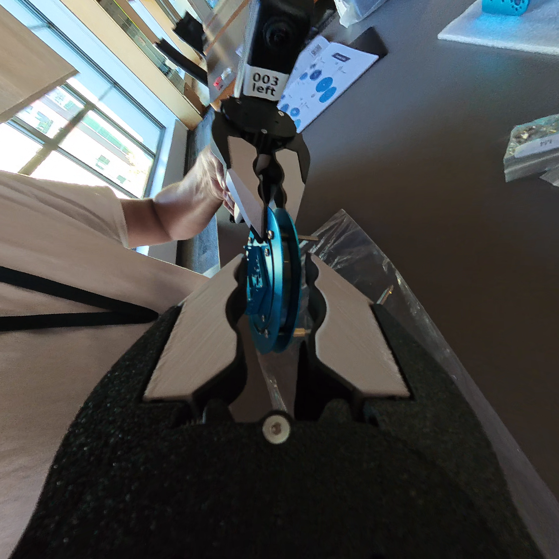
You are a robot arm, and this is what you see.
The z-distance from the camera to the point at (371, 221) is 25.6 cm.
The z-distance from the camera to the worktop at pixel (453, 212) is 20.8 cm.
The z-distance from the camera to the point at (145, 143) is 351.3 cm.
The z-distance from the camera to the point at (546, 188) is 17.5 cm.
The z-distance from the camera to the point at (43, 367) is 21.1 cm.
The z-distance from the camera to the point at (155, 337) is 7.9 cm.
